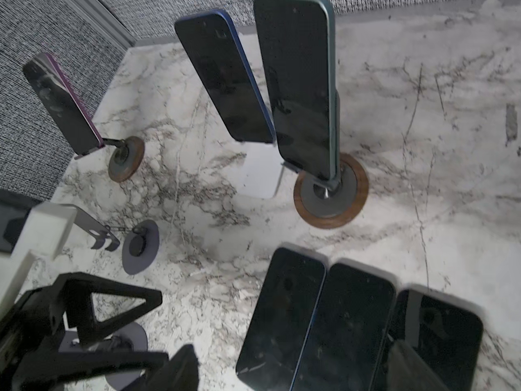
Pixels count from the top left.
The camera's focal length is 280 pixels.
Imagine looking back at the camera from the far side of the scene. Would the teal phone at (295, 19) be on your right or left compared to the blue-edged phone at (207, 35)? Left.
Viewed from the camera, which direction does the blue-edged phone at (207, 35) move if it trades places with the teal phone at (295, 19): left or right? Right.
